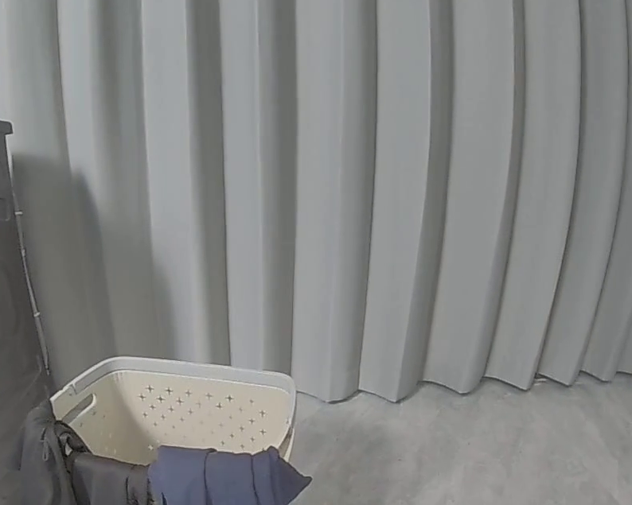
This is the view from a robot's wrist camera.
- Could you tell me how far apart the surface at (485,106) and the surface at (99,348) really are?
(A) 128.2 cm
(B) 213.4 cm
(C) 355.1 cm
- A
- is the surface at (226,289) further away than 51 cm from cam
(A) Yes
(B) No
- A
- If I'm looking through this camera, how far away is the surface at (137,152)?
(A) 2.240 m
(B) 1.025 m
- B
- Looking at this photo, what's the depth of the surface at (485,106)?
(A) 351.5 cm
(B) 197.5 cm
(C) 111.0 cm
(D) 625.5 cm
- C
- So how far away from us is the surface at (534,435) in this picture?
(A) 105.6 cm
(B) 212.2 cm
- A
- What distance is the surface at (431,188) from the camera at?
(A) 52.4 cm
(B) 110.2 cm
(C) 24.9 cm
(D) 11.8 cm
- B
